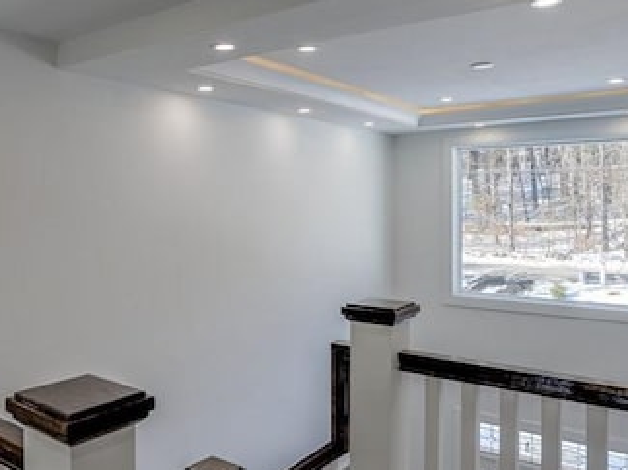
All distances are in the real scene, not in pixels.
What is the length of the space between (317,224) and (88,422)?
4.83 meters

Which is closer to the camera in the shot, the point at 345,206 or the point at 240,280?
the point at 240,280

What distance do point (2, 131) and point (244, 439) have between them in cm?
305

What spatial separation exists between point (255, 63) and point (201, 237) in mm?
1298

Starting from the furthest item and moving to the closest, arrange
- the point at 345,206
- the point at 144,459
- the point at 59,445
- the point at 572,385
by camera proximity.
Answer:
the point at 345,206, the point at 144,459, the point at 572,385, the point at 59,445

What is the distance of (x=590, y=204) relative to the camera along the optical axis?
242 inches

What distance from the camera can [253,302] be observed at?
4.89 m

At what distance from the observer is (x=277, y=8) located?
2.42 meters

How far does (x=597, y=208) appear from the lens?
612 centimetres

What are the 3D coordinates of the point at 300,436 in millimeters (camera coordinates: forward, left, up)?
(5478, 153, -1813)

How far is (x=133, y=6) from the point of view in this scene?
8.88ft

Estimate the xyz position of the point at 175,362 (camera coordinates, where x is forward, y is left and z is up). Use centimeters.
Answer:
(414, 99, -90)

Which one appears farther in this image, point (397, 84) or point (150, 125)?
point (397, 84)

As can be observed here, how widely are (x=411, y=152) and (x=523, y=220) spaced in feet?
4.38

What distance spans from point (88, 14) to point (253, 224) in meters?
2.39

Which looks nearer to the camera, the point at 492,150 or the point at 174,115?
the point at 174,115

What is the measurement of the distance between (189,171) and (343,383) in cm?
267

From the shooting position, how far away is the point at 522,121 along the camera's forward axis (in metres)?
5.87

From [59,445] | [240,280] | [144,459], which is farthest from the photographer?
[240,280]

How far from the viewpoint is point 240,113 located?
471 centimetres

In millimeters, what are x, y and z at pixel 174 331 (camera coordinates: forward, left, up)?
(4115, 995, -678)

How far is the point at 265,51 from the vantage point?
304 centimetres

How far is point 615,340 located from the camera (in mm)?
5907
